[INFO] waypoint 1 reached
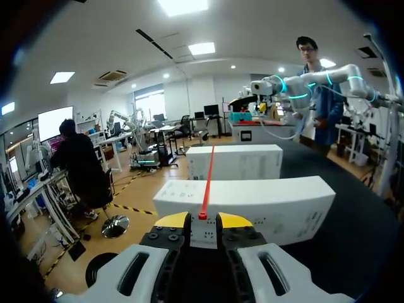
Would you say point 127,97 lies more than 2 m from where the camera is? yes
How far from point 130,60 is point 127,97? Around 3.37 m.
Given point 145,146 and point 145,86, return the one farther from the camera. Point 145,86, it's more distant.
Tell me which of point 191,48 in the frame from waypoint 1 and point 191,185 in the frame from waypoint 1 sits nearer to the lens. That would be point 191,185 in the frame from waypoint 1.
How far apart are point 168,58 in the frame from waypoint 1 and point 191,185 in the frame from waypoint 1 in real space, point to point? Looks like 3.86 m.
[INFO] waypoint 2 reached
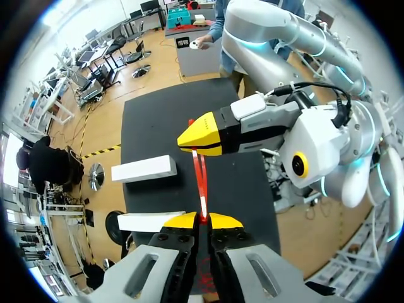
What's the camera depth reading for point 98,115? That's 1.63 m.
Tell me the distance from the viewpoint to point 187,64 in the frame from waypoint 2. It's roughly 1.48 m from the lens.
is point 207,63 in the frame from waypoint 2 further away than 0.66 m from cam yes
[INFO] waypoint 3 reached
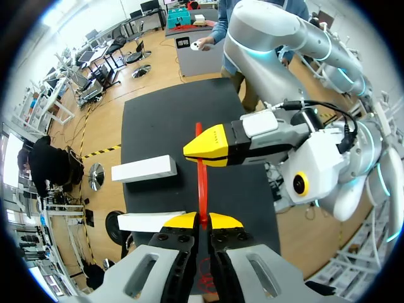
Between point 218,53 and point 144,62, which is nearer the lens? The nearer one is point 218,53.
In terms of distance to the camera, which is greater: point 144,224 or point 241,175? Point 241,175, I'd say.
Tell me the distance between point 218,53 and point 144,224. Close to 1.91 m.
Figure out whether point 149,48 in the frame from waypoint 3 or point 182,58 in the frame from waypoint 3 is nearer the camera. Point 182,58 in the frame from waypoint 3, it seems.
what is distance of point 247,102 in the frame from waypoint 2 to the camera It's 0.11 m away.
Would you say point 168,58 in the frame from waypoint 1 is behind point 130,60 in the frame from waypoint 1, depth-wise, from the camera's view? yes
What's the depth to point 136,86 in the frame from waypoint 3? Close to 1.75 m.
